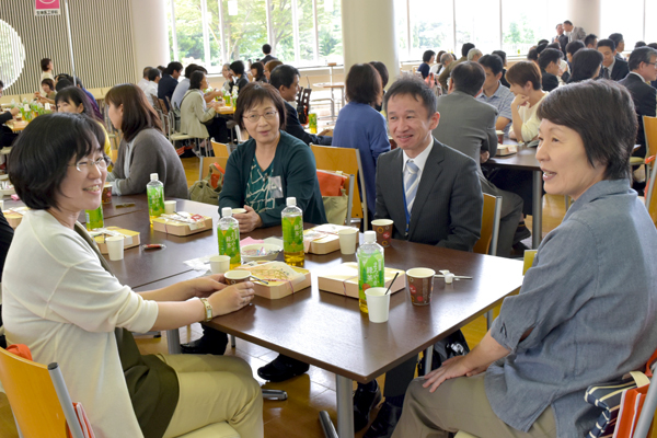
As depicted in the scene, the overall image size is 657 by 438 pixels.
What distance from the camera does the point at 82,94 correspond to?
12.9 feet

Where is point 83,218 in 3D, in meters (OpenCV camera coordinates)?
(-1.19, 0.00, 2.89)

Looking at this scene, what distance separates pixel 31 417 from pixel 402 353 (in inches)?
31.5

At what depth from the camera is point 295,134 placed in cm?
446

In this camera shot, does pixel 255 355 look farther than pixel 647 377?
Yes

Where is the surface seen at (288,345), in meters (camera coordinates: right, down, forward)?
(-0.10, 0.31, 1.44)

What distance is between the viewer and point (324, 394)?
2543mm

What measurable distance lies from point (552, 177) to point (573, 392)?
0.49 metres

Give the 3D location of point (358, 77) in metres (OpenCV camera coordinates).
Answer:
(0.20, -0.96, 4.05)

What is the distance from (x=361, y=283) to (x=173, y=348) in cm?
94

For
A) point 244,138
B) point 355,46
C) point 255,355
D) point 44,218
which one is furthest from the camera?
point 355,46

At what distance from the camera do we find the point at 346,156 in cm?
371

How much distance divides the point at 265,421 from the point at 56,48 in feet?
37.6

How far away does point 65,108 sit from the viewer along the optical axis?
3.90 meters

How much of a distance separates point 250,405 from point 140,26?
11.8 meters

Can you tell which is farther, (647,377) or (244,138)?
(244,138)

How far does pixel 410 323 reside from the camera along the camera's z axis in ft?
5.01

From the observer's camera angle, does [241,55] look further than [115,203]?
Yes

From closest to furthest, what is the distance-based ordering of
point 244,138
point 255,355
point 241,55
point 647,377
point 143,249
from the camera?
1. point 647,377
2. point 143,249
3. point 255,355
4. point 244,138
5. point 241,55

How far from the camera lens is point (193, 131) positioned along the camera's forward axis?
8.09 meters

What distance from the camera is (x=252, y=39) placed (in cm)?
1454

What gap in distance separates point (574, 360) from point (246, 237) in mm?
1406

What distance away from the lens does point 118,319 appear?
4.70 feet
